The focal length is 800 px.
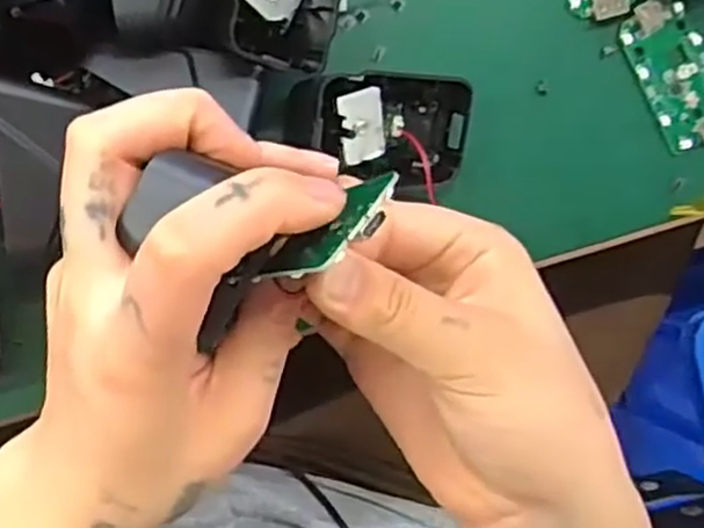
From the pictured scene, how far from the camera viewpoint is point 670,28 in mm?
350

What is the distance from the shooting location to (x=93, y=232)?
0.20 metres

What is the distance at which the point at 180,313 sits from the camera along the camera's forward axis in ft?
0.59

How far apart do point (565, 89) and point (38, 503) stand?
0.842 ft

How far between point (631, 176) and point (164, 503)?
0.782ft

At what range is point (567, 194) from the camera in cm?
35.2

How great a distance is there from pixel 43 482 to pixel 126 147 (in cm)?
10.7

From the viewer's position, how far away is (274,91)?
1.025 ft

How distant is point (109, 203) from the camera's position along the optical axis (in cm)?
19.7

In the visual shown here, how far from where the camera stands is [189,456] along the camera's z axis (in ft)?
0.73

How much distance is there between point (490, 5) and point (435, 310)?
165 millimetres

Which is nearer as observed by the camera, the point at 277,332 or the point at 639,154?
the point at 277,332

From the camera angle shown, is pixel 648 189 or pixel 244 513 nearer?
pixel 648 189

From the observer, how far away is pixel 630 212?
0.36 metres

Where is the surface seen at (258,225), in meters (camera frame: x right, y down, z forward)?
(-0.021, -0.008, 0.176)

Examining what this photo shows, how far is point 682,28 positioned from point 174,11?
8.42 inches

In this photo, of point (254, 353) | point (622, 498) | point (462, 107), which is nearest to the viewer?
point (254, 353)

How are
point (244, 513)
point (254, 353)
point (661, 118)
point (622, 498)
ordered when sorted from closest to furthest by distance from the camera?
point (254, 353) → point (622, 498) → point (661, 118) → point (244, 513)

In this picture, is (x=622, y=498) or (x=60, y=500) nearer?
(x=60, y=500)

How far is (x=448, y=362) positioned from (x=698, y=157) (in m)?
0.19

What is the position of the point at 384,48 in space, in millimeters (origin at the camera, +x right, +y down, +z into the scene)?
(12, -86, 326)

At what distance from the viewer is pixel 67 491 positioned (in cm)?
22.7

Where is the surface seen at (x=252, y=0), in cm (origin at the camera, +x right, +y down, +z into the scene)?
(-3.6, -9.3, 28.3)
